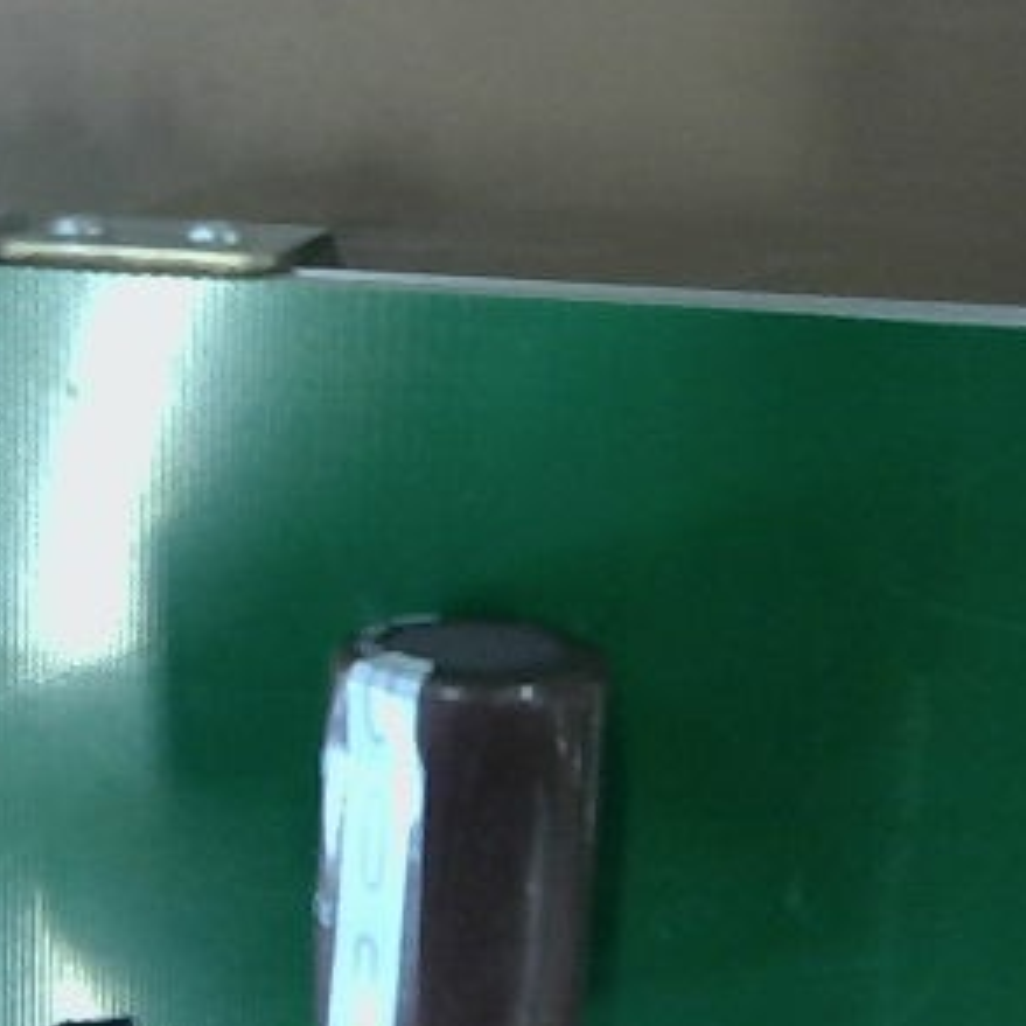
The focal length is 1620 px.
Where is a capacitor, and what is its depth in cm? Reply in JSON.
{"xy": [467, 723], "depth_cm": 17.9}
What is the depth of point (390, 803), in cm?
18.2
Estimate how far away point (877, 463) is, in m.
0.191
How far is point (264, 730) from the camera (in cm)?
19.4
